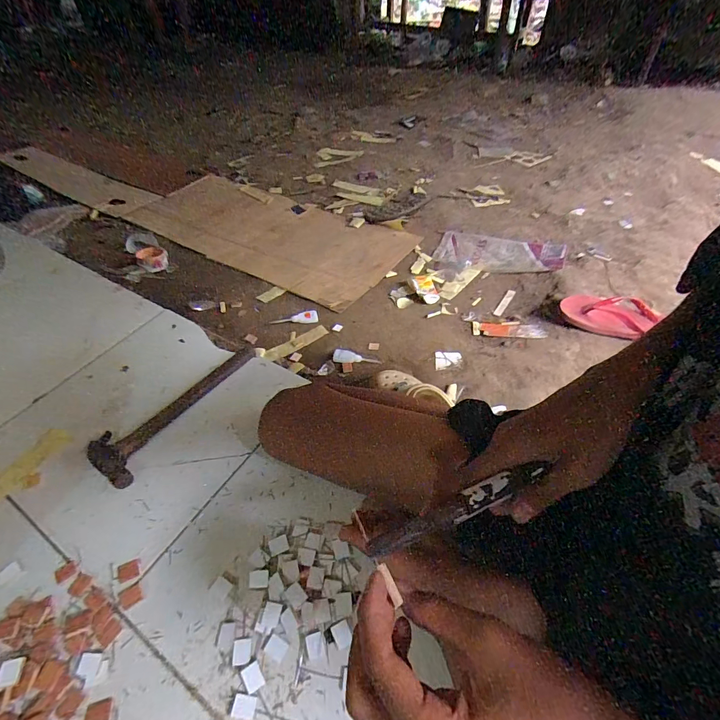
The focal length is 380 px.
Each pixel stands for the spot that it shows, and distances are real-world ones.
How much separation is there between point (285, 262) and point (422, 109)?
162.2 centimetres

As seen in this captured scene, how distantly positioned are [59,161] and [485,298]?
1.71m

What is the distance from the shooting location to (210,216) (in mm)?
1375

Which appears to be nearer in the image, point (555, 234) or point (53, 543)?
point (53, 543)

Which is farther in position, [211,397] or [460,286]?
[460,286]

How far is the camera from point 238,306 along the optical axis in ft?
3.37

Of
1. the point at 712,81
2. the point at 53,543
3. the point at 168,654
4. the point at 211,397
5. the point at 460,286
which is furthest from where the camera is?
the point at 712,81

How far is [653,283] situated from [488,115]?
1406 mm

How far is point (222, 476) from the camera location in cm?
55.8

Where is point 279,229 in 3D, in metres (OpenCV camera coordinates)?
(-0.285, -0.465, 1.333)

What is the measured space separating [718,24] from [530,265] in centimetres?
195.3

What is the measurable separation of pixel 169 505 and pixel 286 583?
8.18 inches

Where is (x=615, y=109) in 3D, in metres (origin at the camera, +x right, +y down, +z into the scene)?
(1.195, -1.170, 1.755)

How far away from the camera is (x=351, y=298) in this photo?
102.8 cm

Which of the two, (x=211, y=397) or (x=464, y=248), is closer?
(x=211, y=397)

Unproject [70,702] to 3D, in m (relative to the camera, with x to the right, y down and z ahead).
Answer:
(-0.302, 0.357, 0.391)

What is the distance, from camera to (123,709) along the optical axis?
15.27 inches

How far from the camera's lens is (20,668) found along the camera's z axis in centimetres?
39.5

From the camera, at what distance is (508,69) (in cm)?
222.8

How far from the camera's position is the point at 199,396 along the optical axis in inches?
25.51

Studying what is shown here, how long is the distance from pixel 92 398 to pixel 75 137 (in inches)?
55.57

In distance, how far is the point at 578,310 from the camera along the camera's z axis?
34.78 inches

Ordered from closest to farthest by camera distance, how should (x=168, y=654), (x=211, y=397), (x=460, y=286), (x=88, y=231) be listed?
(x=168, y=654)
(x=211, y=397)
(x=460, y=286)
(x=88, y=231)
